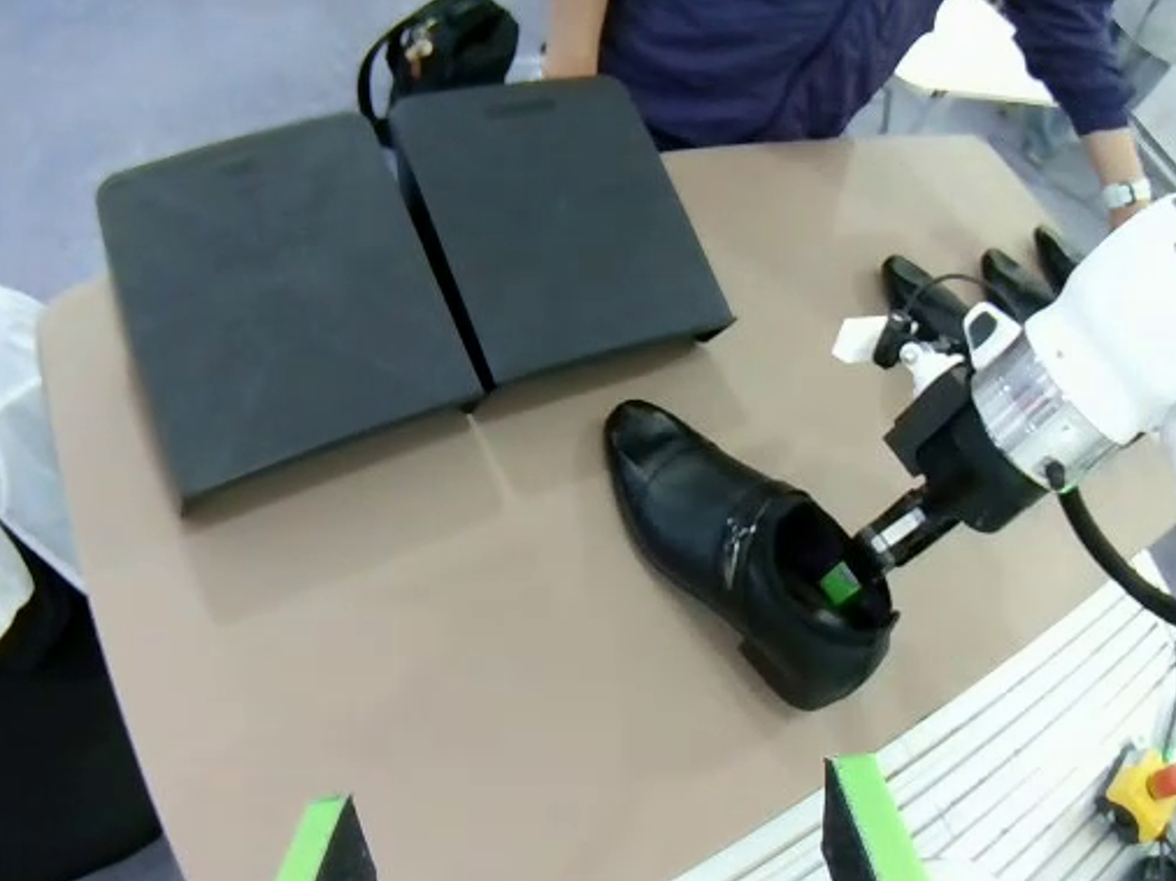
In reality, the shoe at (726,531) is 98mm wide.
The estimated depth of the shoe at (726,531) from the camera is 535mm.
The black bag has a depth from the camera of 1577mm.
